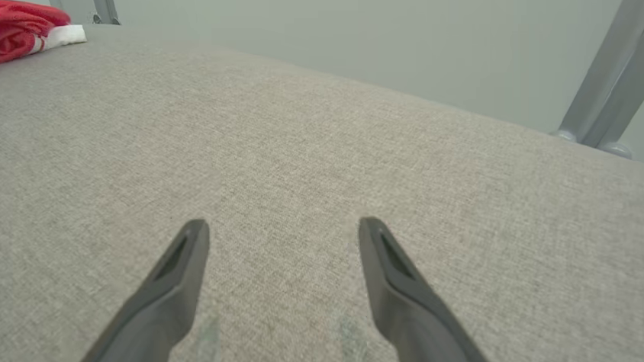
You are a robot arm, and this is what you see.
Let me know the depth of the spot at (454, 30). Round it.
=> roughly 22 inches
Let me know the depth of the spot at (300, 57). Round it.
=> roughly 27 inches
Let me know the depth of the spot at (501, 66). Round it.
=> roughly 22 inches
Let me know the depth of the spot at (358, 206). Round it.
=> roughly 7 inches
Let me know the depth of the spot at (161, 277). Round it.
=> roughly 3 inches
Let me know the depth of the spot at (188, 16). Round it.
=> roughly 30 inches
